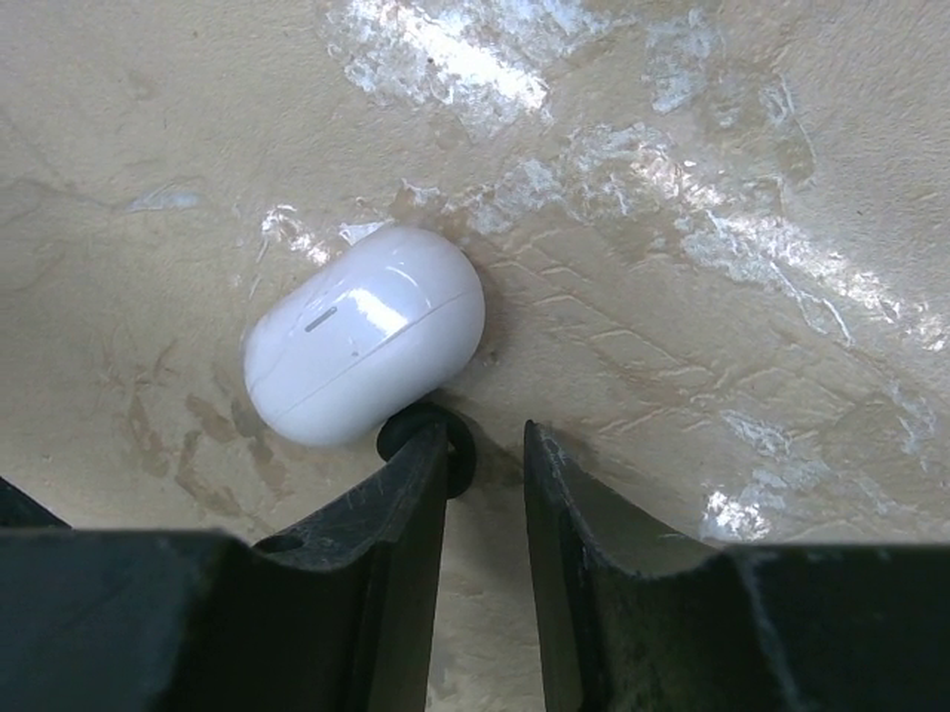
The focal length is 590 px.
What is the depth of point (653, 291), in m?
0.14
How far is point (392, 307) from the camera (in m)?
0.13
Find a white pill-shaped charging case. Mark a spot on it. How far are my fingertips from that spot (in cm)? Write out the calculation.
Where the fingertips would meet: at (481, 435), depth ~ 14.9 cm
White pill-shaped charging case: at (383, 325), depth ~ 13.2 cm
Forward = object depth - fingertip depth = 13.2 - 14.9 = -1.7 cm
Right of the fingertips ~ -2.2 cm
Down from the fingertips ~ -2.7 cm
Distance = sqrt(forward**2 + right**2 + down**2) = sqrt((-1.7)**2 + (-2.2)**2 + (-2.7)**2) = 3.9 cm
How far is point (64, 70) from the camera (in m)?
0.17
